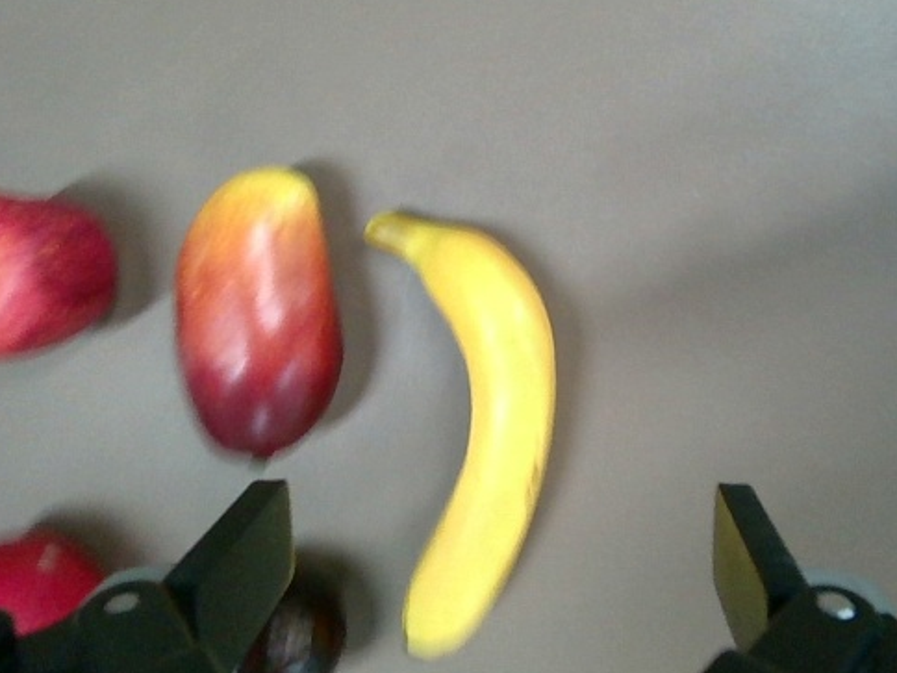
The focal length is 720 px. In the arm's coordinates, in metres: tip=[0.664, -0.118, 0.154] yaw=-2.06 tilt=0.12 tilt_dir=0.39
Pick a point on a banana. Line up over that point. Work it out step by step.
Banana: pixel (495, 416)
Going straight down, the gripper lands at: (551, 398)
Offset right in the image ≈ -0.022 m
Offset up in the image ≈ -0.006 m
Image right, in the arm's axes = (cos(yaw), sin(yaw)) = (cos(-2.06), sin(-2.06)) = (-0.470, -0.883)
Image up, in the arm's axes = (-sin(yaw), cos(yaw)) = (0.883, -0.470)
Move = offset right · image right + offset up · image up = -0.022 · (-0.470, -0.883) + (-0.006) · (0.883, -0.470) = (0.005, 0.022) m
Goal = tip + move = (0.664, -0.118) + (0.005, 0.022) = (0.669, -0.096) m
Distance to move = √(0.005² + 0.022²) = 0.023 m
Lined up to begin with (within 0.02 m)? 0.023 ≥ 0.02, so no
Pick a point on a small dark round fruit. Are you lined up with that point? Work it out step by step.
Small dark round fruit: pixel (291, 638)
Going straight down, the gripper lands at: (551, 398)
Offset right in the image ≈ -0.107 m
Offset up in the image ≈ -0.097 m
Image right, in the arm's axes = (cos(yaw), sin(yaw)) = (cos(-2.06), sin(-2.06)) = (-0.470, -0.883)
Image up, in the arm's axes = (-sin(yaw), cos(yaw)) = (0.883, -0.470)
Move = offset right · image right + offset up · image up = -0.107 · (-0.470, -0.883) + (-0.097) · (0.883, -0.470) = (-0.035, 0.140) m
Goal = tip + move = (0.664, -0.118) + (-0.035, 0.140) = (0.629, 0.022) m
Distance to move = √((-0.035)² + 0.140²) = 0.144 m
Lined up (within 0.02 m)? 0.144 ≥ 0.02, so no
